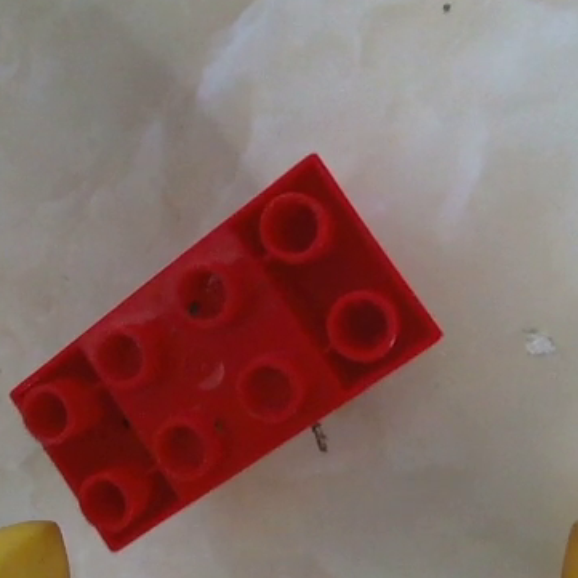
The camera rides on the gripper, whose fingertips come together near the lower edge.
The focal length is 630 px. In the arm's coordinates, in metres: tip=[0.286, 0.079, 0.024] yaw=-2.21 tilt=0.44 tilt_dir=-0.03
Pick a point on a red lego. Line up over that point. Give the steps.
Red lego: at (224, 365)
Spot straight below the gripper: (343, 506)
Offset right in the picture ≈ -0.013 m
Offset up in the picture ≈ 0.028 m
Picture right, in the arm's axes = (cos(yaw), sin(yaw)) = (cos(-2.21), sin(-2.21)) = (-0.597, -0.803)
Picture up, in the arm's axes = (-sin(yaw), cos(yaw)) = (0.803, -0.597)
Move = offset right × picture right + offset up × picture up = -0.013 × (-0.597, -0.803) + 0.028 × (0.803, -0.597) = (0.030, -0.006) m
Target = tip + move = (0.286, 0.079) + (0.030, -0.006) = (0.316, 0.073) m
Distance to move = √(0.030² + (-0.006)²) = 0.031 m
Lined up before the move (within 0.02 m)? 0.031 ≥ 0.02, so no
